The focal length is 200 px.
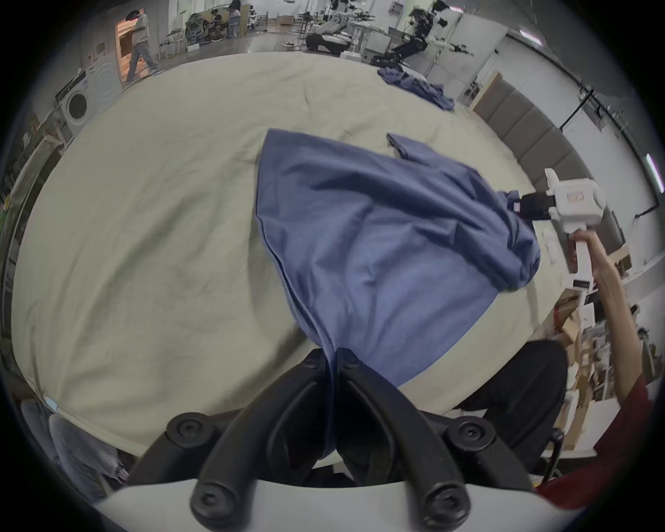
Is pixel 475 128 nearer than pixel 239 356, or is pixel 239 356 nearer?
pixel 239 356

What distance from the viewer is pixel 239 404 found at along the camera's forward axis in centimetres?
11.4

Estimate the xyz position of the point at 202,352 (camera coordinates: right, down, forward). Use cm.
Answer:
(-9.9, 6.6, 12.0)

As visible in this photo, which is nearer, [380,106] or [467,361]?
[467,361]

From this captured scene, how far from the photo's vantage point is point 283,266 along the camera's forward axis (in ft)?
0.49

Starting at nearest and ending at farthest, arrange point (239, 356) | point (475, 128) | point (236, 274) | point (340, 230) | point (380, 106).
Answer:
1. point (239, 356)
2. point (236, 274)
3. point (340, 230)
4. point (380, 106)
5. point (475, 128)

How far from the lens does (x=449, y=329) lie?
174 millimetres

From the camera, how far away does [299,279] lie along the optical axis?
148 mm

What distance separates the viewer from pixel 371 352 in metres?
0.15

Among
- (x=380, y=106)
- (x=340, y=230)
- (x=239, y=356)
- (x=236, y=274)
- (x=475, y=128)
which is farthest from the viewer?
(x=475, y=128)

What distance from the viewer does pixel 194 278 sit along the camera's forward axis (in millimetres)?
138

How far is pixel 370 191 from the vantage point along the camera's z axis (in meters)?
0.19

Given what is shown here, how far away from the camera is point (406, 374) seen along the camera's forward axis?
152 millimetres

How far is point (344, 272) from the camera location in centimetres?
16.2

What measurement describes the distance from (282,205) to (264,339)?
11.7cm

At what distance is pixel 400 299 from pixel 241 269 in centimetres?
14.0

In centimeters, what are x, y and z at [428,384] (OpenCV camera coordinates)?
(9.3, 11.4, 15.4)

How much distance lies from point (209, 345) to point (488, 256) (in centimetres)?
31.4

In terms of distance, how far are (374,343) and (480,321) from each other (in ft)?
0.51

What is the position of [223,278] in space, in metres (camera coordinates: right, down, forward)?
(-0.089, 0.009, 0.145)

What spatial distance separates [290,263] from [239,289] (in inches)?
1.84

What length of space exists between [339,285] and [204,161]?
0.21 meters

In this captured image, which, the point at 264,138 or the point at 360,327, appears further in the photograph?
the point at 264,138
